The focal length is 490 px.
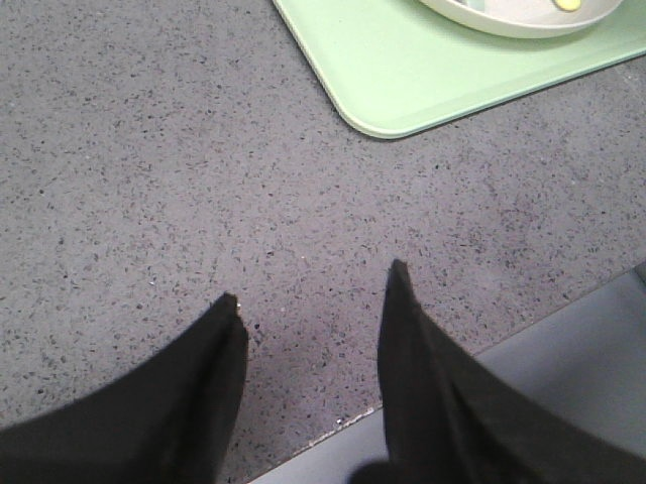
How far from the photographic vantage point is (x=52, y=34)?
0.320 meters

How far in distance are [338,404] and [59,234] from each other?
17.0cm

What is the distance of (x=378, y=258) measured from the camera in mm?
288

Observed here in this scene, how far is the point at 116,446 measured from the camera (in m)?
0.063

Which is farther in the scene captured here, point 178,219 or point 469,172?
point 469,172

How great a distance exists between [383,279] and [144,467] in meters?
0.227

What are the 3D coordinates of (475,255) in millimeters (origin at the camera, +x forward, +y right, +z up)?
(300, 92, -22)

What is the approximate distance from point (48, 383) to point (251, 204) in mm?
134

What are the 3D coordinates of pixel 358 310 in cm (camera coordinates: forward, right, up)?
(27.2, 1.9, -5.0)

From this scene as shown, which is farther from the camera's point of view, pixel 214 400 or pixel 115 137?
pixel 115 137

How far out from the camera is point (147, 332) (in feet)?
0.816

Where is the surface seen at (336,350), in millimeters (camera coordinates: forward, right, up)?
(260, 7, -69)

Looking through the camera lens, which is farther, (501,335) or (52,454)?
(501,335)

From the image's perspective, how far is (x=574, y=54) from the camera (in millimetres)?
392

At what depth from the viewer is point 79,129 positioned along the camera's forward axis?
29.3cm

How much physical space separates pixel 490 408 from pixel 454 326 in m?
0.211

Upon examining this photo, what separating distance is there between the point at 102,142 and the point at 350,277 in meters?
0.165

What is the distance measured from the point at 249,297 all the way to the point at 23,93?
18.5 cm

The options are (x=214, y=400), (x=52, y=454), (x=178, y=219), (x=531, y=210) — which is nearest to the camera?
(x=52, y=454)

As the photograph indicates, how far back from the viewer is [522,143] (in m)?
0.346

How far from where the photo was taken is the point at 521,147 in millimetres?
344

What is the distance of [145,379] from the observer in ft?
0.264

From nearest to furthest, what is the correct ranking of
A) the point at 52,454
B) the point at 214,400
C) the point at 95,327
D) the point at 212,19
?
the point at 52,454 → the point at 214,400 → the point at 95,327 → the point at 212,19
